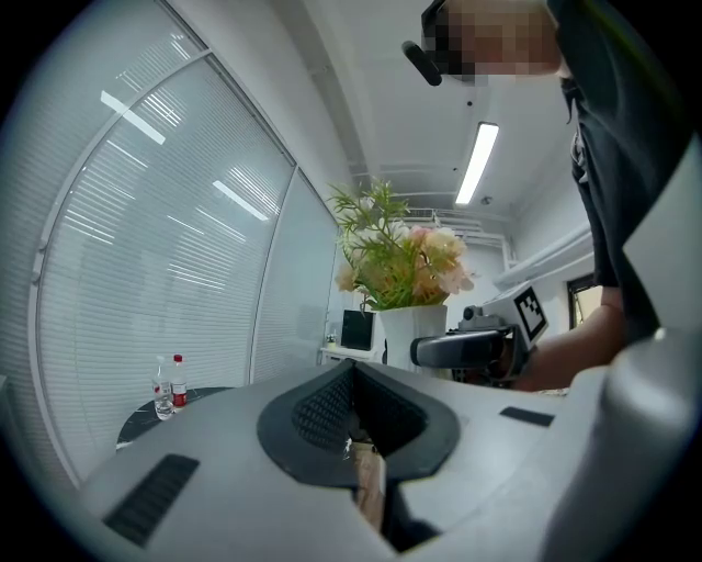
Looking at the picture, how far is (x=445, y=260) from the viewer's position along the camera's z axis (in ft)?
0.430

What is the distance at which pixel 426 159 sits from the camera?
2068mm

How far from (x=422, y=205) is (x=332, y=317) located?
2700mm

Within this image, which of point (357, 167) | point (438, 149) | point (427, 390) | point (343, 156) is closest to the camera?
point (427, 390)

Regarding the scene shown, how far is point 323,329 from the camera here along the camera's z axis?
1965mm

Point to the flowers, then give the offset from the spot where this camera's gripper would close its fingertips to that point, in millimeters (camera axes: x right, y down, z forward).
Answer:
(400,256), offset (35, -75, 29)

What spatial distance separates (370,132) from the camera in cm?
173.7

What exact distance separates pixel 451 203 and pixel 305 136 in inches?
108.50

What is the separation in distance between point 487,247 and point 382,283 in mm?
3994

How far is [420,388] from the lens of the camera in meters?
0.070

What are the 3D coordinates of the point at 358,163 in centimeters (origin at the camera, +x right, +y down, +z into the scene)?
(12.4, -199.7, 245.0)

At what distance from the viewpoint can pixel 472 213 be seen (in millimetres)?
2640

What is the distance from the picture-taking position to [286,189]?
1.220 m

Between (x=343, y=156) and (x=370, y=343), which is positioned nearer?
(x=370, y=343)

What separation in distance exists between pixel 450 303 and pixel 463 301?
274mm

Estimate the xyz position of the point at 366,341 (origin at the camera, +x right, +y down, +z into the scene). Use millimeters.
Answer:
(200, 761, 1984)

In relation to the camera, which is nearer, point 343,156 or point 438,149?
point 438,149

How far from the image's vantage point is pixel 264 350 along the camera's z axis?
1074 mm
